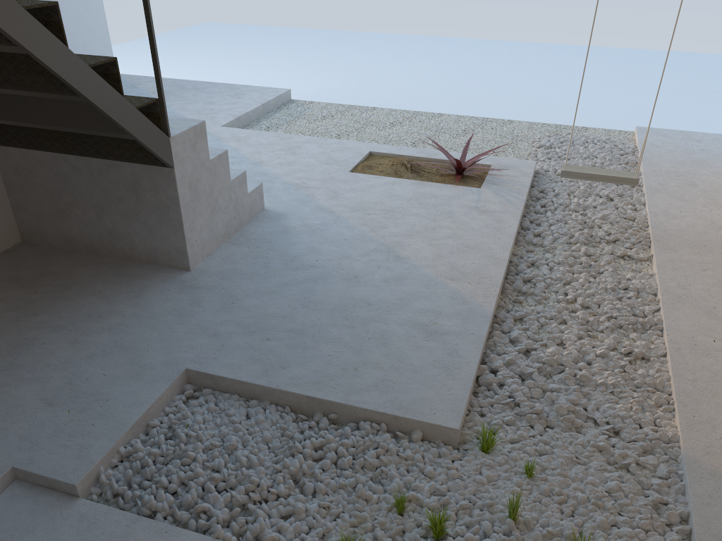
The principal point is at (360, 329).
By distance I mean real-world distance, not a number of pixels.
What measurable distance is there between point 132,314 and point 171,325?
0.23 meters

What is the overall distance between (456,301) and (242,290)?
1.11 metres

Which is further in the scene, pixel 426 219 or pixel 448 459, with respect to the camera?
pixel 426 219

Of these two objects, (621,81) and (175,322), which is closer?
(175,322)

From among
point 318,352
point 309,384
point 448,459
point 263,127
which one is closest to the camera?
point 448,459

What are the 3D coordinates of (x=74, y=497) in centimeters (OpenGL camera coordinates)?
(-100, -59, -216)

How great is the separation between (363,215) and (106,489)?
2465 millimetres

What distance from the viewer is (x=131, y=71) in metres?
11.4

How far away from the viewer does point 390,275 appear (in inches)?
134

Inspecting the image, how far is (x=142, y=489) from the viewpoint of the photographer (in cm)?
223

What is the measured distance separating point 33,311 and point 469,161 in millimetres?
3199

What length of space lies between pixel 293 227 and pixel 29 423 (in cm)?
201

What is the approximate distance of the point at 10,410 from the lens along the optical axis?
2451mm

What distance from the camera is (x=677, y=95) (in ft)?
33.7

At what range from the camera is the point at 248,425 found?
98.7 inches

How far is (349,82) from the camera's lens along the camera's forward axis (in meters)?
10.8

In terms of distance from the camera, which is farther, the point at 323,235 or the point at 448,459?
the point at 323,235

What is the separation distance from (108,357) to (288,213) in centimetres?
175

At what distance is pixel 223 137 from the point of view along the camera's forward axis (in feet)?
18.0

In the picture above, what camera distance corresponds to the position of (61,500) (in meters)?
2.15

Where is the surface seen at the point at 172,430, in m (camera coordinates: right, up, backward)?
(-0.76, -0.41, -2.50)

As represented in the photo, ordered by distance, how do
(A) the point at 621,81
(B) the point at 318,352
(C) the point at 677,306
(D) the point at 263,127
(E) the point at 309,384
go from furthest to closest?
1. (A) the point at 621,81
2. (D) the point at 263,127
3. (C) the point at 677,306
4. (B) the point at 318,352
5. (E) the point at 309,384

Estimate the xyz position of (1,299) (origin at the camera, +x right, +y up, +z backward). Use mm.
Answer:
(-1822, 154, -3157)
